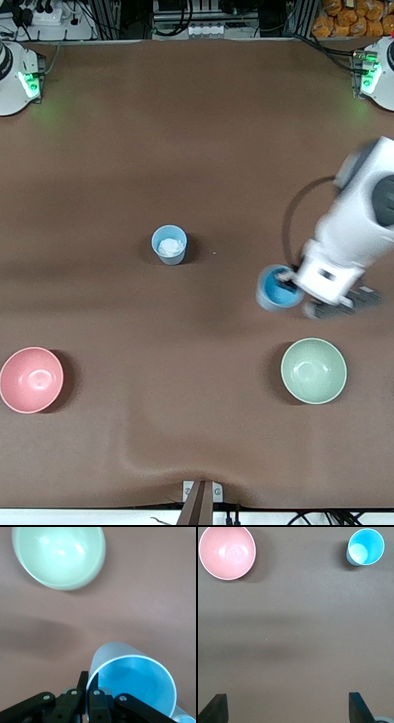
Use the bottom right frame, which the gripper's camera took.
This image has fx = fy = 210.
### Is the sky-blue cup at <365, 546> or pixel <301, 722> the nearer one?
the sky-blue cup at <365, 546>

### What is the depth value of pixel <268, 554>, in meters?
0.521 m

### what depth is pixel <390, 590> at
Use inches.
20.3 in

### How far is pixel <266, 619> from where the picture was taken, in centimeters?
54.4 cm

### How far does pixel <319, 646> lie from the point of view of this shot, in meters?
0.546 m

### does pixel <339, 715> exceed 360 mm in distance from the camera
yes

